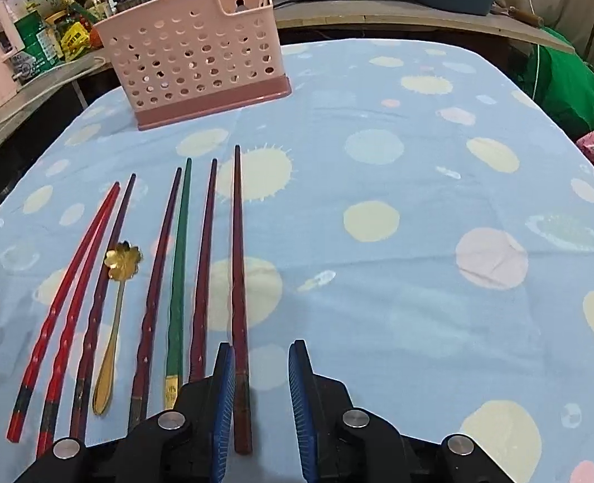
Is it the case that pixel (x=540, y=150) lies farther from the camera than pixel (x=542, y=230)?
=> yes
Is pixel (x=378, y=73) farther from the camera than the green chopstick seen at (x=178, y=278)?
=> yes
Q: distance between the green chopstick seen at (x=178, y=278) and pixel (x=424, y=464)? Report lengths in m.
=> 0.172 meters
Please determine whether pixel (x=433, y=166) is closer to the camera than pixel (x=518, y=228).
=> no
